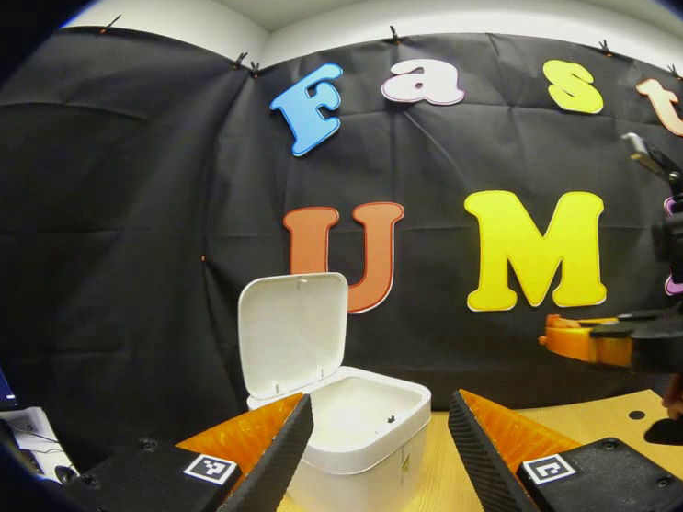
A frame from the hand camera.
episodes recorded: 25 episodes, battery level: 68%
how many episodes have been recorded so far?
25 episodes
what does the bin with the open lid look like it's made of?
white plastic
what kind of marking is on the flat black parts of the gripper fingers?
black and white square tags
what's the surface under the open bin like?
it's a light wood-look table.
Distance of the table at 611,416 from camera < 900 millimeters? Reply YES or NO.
YES
